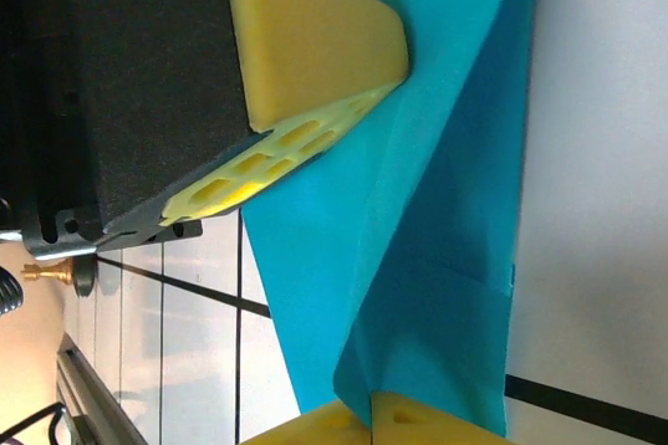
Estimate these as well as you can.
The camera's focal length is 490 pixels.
From the tips of the fingers, how far forward along the approach axis is the thin teal-blue paper sheet @ (382,244) (cm)?
3 centimetres
Move the end effector until it points at the thin teal-blue paper sheet @ (382,244) — how far in each direction, sideways and vertical (cm)?
Right by 0 centimetres, up by 2 centimetres
